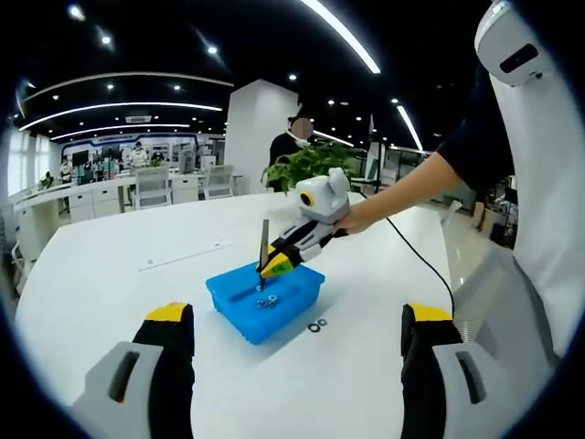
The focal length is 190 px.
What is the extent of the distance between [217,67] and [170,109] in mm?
2383

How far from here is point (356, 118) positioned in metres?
4.594

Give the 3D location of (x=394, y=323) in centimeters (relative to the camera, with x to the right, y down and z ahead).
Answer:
(16.8, 17.7, 26.6)

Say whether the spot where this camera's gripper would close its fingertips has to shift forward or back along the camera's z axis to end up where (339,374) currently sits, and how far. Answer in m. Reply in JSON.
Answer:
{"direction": "forward", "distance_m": 0.064}

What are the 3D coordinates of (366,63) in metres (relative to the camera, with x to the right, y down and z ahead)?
(0.942, -2.125, 1.845)

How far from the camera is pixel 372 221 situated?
324 millimetres

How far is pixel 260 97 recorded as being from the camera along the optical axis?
289.5cm

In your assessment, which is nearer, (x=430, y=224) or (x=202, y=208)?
(x=202, y=208)

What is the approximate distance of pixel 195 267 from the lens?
0.382 metres

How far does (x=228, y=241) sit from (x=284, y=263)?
0.318m

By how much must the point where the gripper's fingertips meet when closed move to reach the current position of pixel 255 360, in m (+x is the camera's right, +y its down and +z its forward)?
(-0.056, 0.120, 0.078)

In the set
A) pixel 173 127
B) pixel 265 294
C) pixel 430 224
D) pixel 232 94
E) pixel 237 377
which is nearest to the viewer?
pixel 237 377

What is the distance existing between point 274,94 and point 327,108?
1.700 metres

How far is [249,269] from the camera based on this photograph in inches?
13.11

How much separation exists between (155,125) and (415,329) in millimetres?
6505

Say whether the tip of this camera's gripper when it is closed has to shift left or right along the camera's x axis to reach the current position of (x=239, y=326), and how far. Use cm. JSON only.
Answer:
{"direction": "left", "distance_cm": 8.0}

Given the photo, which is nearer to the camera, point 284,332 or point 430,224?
point 284,332

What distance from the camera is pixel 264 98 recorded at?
2.968m

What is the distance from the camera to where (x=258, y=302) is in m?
0.305

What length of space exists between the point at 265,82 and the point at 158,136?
3.811 metres

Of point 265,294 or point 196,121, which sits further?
point 196,121

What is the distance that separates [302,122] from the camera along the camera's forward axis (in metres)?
1.647

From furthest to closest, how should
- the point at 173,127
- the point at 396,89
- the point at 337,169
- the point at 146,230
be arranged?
the point at 173,127, the point at 396,89, the point at 146,230, the point at 337,169

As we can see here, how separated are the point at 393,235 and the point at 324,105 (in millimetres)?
4467

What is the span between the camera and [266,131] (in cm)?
319.7

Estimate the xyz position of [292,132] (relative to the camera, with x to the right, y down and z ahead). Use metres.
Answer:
(-0.034, -0.822, 1.670)

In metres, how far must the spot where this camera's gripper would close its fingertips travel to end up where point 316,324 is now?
0.189
